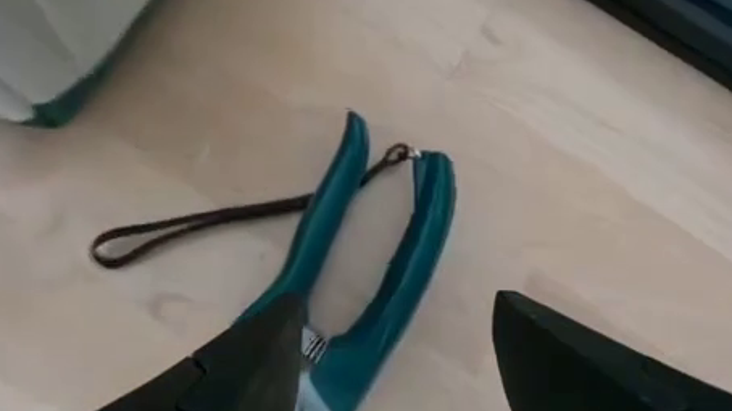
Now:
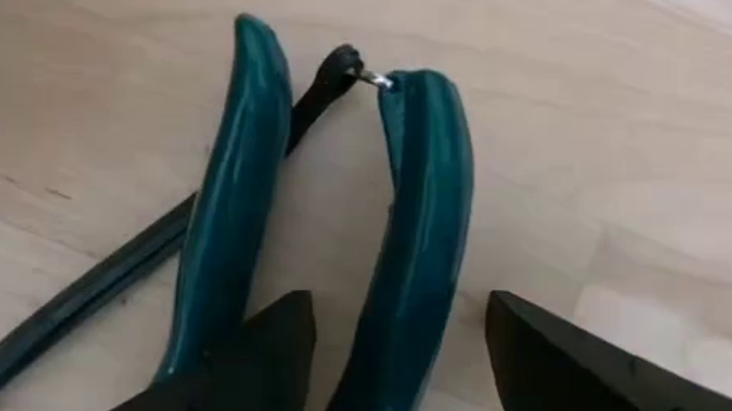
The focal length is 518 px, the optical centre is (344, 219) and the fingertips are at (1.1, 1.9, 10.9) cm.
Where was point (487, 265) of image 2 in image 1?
[460, 276]
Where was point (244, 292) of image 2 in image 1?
[326, 249]
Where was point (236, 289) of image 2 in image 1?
[325, 244]
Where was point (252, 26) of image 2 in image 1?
[356, 117]
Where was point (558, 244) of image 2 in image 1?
[504, 273]
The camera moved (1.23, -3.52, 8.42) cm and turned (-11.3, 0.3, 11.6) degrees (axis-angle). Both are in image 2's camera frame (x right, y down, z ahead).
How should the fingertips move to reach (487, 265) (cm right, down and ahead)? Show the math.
In image 1: (460, 276)
Lens distortion: small
Corrected for the turn = (460, 276) rotated by (11.3, -0.3, -11.6) degrees = (456, 150)
Disparity in y = 150 - 265 = -115 px
Pixels from centre = 150 - 219 = -69 px
Depth = (focal length * move down - pixels from centre * move ahead) / disparity = (518 * (-3.52) - (-69) * 8.42) / (-115) = (-1823.36 - (-580.98)) / (-115) = -1242.38 / (-115) = 10.8 cm
Right of the camera = (x - centre x) * depth / focal length = (487 - 344) * 10.8 / 518 = 3.0 cm
Down from the camera = (y - centre y) * depth / focal length = (265 - 219) * 10.8 / 518 = 1.0 cm
From the fingertips = (right, down, depth) - fingertips = (3.0, 1.0, 10.8) - (1.1, 1.9, 10.9) = (1.9, -0.9, -0.1) cm
Is that point where the fingertips would close? yes
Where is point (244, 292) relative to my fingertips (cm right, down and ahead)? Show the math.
In image 1: (326, 249)
Lens distortion: small
Corrected for the turn = (326, 249) rotated by (11.3, -0.3, -11.6) degrees = (319, 150)
Disparity in y = 150 - 292 = -142 px
Pixels from centre = 150 - 219 = -69 px
Depth = (focal length * move down - pixels from centre * move ahead) / disparity = (518 * (-3.52) - (-69) * 8.42) / (-142) = (-1823.36 - (-580.98)) / (-142) = -1242.38 / (-142) = 8.7 cm
Right of the camera = (x - centre x) * depth / focal length = (244 - 344) * 8.7 / 518 = -1.7 cm
Down from the camera = (y - centre y) * depth / focal length = (292 - 219) * 8.7 / 518 = 1.2 cm
From the fingertips = (right, down, depth) - fingertips = (-1.7, 1.2, 8.7) - (1.1, 1.9, 10.9) = (-2.8, -0.7, -2.2) cm
Is that point where the fingertips would close? maybe
